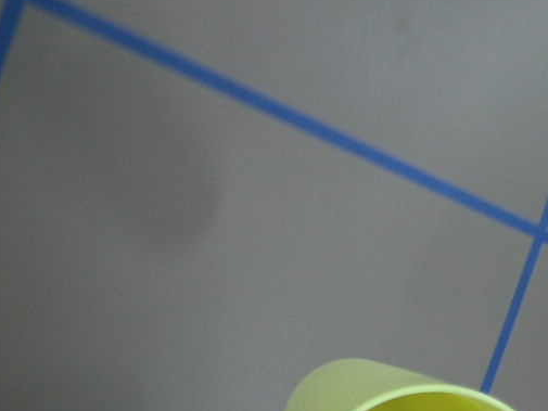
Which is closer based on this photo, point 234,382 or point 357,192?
point 234,382

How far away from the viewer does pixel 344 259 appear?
349 mm

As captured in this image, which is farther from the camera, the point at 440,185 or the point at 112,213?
the point at 440,185

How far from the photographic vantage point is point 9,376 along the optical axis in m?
0.280

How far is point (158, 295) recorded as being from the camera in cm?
30.7

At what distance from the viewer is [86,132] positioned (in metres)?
0.289

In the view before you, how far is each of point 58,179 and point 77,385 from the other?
12.3 cm

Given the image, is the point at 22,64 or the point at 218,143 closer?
the point at 22,64

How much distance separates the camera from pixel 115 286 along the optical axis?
0.298 metres

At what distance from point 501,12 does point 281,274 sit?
253 millimetres

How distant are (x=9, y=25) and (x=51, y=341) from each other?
7.03 inches

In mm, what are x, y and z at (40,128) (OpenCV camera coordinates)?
(-131, -43, 281)

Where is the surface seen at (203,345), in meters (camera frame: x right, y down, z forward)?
(-0.045, 0.089, 0.318)

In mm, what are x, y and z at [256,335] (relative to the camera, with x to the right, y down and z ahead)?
(-11, 86, 330)

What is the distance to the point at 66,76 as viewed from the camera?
28.4 centimetres

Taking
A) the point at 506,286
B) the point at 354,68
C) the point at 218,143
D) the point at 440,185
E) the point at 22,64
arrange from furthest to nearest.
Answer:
1. the point at 506,286
2. the point at 440,185
3. the point at 354,68
4. the point at 218,143
5. the point at 22,64

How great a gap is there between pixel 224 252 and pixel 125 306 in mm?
69

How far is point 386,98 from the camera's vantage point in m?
0.354

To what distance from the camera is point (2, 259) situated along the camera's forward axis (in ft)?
0.906

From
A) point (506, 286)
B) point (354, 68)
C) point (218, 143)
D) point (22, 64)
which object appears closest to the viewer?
point (22, 64)

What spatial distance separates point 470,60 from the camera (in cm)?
37.5

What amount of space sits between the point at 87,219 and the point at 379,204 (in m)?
0.194

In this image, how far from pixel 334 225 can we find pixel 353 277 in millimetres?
40
